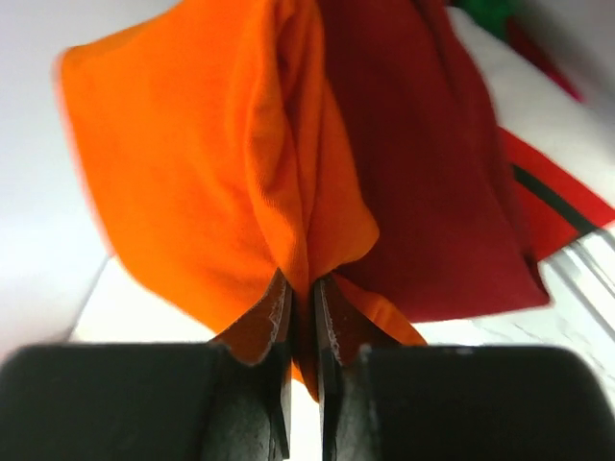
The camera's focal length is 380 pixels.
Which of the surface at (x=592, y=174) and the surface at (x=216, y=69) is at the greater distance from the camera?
Comparing how far the surface at (x=592, y=174) and the surface at (x=216, y=69) are from the camera, the farther is the surface at (x=592, y=174).
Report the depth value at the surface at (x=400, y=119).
The surface at (x=400, y=119) has a depth from the camera of 0.150 m.
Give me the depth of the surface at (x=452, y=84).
Along the camera's viewing axis, the surface at (x=452, y=84) is 0.146 m out.
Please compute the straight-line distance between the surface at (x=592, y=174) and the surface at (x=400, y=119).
A straight line from the surface at (x=592, y=174) to the surface at (x=400, y=119) would be 0.091 m long.
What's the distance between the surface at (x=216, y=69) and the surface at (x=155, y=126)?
Measured in 3D, the distance from the surface at (x=216, y=69) to the surface at (x=155, y=126) is 0.042 m.
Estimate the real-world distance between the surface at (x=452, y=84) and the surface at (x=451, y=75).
Straight-line distance, the surface at (x=452, y=84) to the surface at (x=451, y=75): 0.003 m.
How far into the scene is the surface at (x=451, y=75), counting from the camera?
The surface at (x=451, y=75) appears at a camera distance of 0.146 m.
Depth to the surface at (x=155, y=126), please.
In camera coordinates, the surface at (x=155, y=126) has a depth of 0.162 m.
